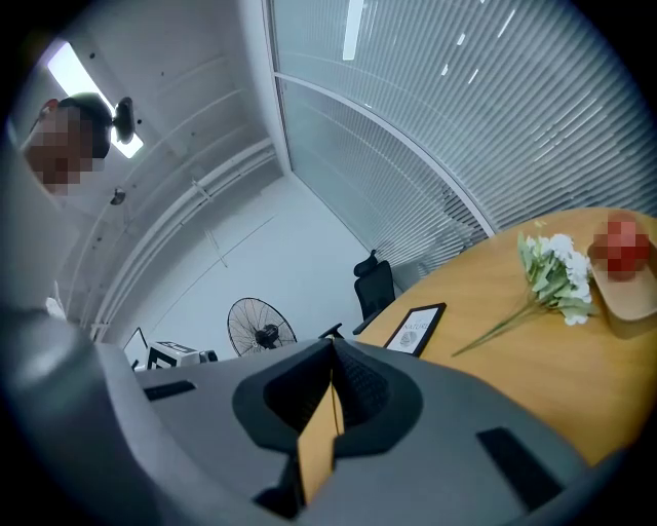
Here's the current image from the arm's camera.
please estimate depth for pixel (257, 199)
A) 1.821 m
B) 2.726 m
A)
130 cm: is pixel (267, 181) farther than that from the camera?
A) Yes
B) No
A)
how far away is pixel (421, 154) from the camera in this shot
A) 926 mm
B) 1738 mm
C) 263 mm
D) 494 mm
D)
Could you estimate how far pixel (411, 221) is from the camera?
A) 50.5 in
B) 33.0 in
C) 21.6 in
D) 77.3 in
B)
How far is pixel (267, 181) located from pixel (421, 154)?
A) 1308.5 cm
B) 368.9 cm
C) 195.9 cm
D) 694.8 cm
C)
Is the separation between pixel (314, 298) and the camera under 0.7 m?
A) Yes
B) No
B)
